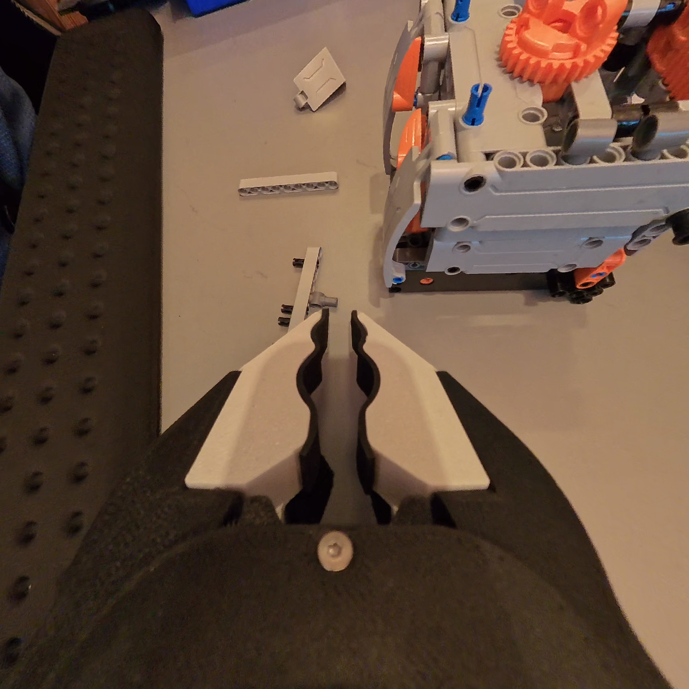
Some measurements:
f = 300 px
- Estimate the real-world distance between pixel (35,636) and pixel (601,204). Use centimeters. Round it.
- Approximately 26 centimeters
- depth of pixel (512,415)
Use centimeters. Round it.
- Approximately 15 centimeters
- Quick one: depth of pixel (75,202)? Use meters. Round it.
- Approximately 0.20 meters
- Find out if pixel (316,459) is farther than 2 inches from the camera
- Yes
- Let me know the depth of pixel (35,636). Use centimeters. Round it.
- Approximately 12 centimeters
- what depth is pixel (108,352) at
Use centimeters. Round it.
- Approximately 16 centimeters
